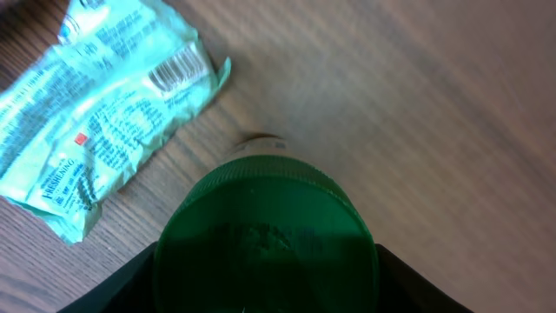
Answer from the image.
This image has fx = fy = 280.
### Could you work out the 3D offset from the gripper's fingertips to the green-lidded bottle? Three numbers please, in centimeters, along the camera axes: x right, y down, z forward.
-0.2, -1.2, -2.5

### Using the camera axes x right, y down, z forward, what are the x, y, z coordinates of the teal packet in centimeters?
-8.3, -2.2, 12.9

